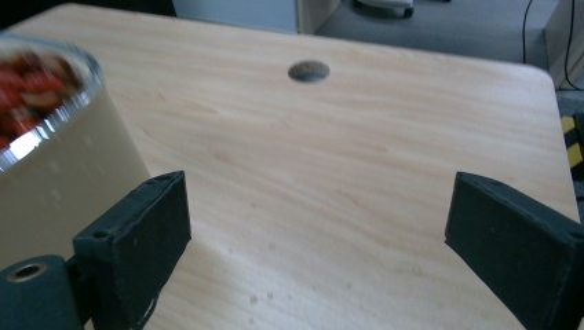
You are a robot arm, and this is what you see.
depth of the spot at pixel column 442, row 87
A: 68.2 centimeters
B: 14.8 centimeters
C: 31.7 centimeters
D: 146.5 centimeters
C: 31.7 centimeters
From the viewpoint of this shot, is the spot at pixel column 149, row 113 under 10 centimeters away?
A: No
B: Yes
A: No
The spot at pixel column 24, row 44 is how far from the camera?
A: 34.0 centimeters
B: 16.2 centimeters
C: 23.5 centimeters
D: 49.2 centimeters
B: 16.2 centimeters
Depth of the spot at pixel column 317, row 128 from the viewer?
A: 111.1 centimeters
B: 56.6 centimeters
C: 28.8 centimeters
C: 28.8 centimeters
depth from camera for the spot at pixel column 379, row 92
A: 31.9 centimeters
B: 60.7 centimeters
A: 31.9 centimeters
